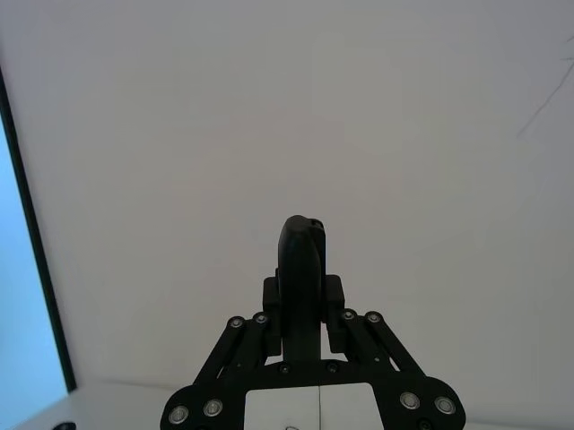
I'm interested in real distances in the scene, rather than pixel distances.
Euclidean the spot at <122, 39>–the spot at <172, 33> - 11 cm
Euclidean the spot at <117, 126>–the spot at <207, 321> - 41 cm
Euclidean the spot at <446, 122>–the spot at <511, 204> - 13 cm
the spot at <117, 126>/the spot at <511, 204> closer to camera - the spot at <511, 204>
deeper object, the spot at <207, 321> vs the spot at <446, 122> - the spot at <207, 321>
